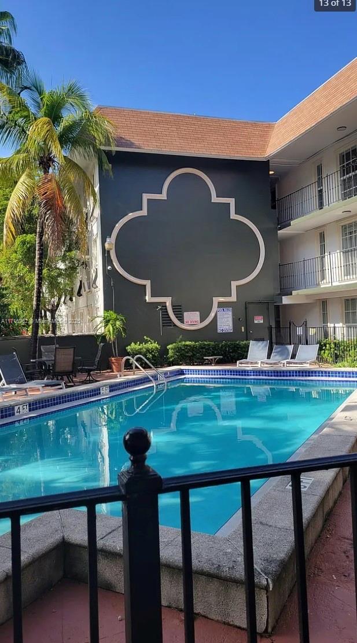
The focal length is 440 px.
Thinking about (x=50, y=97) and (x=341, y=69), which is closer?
(x=50, y=97)

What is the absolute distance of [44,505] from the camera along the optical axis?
4.00 ft

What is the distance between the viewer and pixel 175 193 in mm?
18203

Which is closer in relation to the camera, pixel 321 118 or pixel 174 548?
pixel 174 548

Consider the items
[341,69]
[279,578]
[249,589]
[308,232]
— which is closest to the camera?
[249,589]

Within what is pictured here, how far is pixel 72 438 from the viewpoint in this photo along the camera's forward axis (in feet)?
26.4

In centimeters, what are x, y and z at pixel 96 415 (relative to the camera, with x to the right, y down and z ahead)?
(-185, 212, 1000)

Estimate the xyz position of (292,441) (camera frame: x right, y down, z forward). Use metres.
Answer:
(1.92, 2.02, 7.45)

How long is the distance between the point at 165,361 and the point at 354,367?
268 inches

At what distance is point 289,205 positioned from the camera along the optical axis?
66.2 feet

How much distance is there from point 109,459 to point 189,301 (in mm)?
11761

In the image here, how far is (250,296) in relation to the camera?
18.7m

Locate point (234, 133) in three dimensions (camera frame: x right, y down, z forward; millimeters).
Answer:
(2360, -7906, 18562)

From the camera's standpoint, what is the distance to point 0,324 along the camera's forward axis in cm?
1667

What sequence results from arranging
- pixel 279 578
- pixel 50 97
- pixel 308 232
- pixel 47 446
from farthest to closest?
pixel 308 232
pixel 50 97
pixel 47 446
pixel 279 578

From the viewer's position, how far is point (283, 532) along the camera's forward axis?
3.07 meters

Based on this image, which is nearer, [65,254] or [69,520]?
[69,520]

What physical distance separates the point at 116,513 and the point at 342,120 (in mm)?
15160

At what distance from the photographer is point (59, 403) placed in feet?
34.5

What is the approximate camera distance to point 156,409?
10.5 meters

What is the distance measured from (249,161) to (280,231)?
3.24 metres

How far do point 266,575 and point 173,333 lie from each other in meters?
15.3

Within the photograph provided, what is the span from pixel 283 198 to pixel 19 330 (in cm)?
1298
